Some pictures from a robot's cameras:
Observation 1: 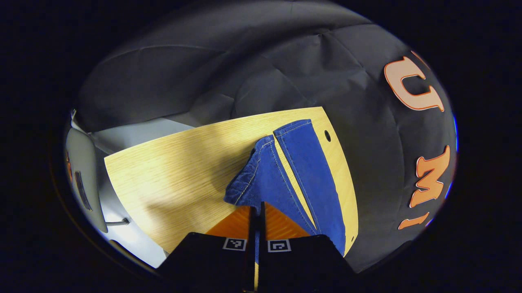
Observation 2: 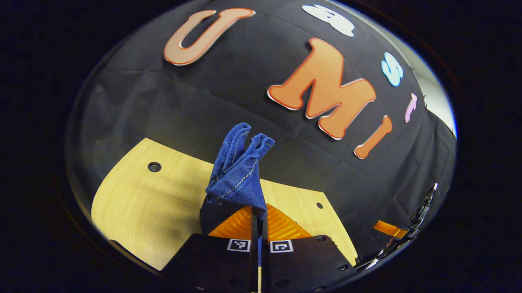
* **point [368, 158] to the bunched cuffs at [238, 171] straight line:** 87.3cm
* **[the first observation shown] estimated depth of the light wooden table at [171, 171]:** 14.3cm
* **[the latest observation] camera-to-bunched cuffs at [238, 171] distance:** 11.8cm
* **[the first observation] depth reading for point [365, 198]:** 62.4cm
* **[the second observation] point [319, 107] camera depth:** 39.6cm
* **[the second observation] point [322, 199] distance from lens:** 74.9cm
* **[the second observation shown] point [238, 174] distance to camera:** 11.7cm
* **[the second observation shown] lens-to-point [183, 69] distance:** 28.4cm
